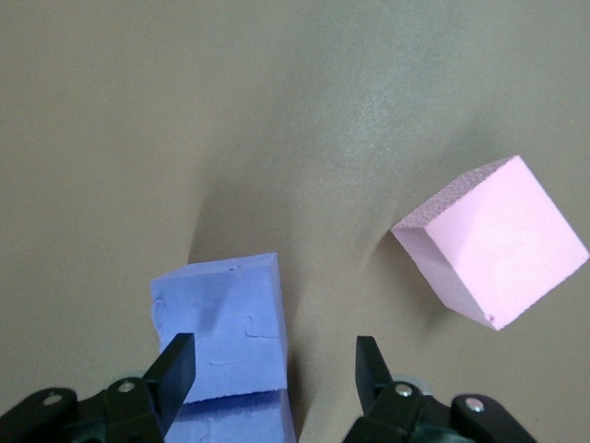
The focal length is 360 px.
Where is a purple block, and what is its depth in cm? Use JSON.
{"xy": [226, 302], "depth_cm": 17.2}
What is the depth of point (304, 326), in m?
0.23
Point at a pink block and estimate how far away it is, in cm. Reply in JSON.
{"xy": [490, 242], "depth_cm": 17.3}
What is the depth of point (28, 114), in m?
0.23
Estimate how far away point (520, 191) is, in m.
0.17
